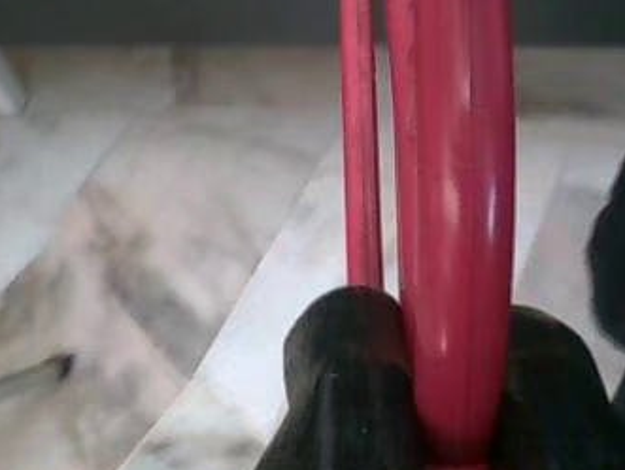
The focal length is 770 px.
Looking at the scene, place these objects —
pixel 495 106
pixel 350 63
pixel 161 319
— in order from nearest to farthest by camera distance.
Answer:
pixel 495 106
pixel 350 63
pixel 161 319

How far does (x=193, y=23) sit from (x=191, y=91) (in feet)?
0.99

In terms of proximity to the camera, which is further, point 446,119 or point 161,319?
point 161,319

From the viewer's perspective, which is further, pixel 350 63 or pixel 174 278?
pixel 174 278

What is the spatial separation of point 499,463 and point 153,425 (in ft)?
2.83

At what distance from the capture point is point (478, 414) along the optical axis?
0.223ft

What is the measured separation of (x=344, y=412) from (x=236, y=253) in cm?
93.6

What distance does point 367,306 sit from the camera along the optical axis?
0.262ft

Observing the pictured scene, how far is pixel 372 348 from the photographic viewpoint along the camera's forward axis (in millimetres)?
74

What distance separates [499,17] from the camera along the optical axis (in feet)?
0.22

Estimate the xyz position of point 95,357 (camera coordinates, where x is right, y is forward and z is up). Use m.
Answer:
(-0.264, 0.948, -0.151)

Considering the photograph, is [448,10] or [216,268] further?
[216,268]

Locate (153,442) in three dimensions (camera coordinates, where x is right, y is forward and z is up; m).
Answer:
(-0.179, 0.873, -0.237)

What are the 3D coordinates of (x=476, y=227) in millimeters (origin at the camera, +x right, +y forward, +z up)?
(14, 65, 1)

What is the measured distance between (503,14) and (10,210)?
1125 mm

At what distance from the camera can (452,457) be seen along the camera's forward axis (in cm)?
6.9

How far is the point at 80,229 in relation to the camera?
1.06 metres

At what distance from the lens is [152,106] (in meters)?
1.18

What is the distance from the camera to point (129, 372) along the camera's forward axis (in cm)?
92.8

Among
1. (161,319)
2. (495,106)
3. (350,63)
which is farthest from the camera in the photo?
(161,319)

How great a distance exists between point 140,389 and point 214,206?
0.27 metres

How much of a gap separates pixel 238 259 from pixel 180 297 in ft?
0.29

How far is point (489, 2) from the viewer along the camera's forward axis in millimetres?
65
